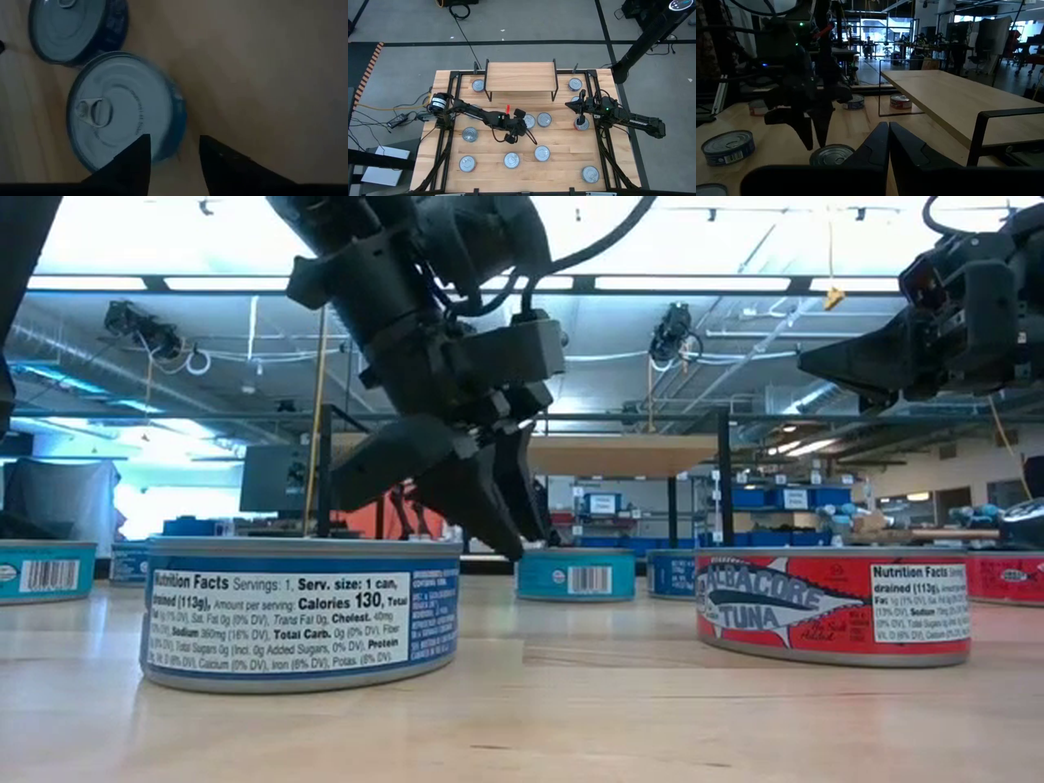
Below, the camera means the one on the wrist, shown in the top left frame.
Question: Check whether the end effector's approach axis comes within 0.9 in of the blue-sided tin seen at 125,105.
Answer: no

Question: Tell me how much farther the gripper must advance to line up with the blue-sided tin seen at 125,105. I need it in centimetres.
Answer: Something like 1.5 cm.

